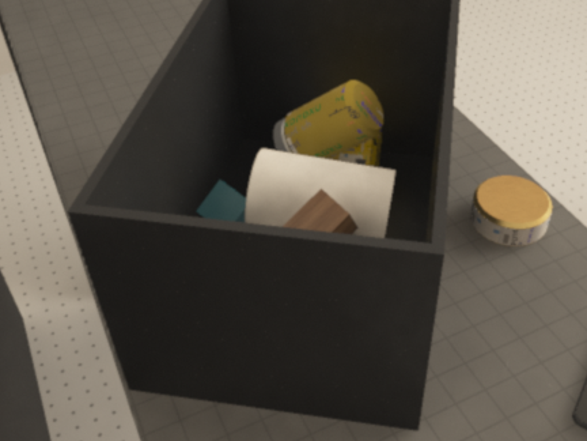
The camera sees the block at pixel 223,204 at a depth of 0.636 m.
The range from the camera to the jar at pixel 332,123 is 0.695 m.
Depth-wise, the can at pixel 510,211 exceeds the surface at 230,370 by 0.146 m.
Looking through the camera, the surface at 234,291 is about 0.532 m away.
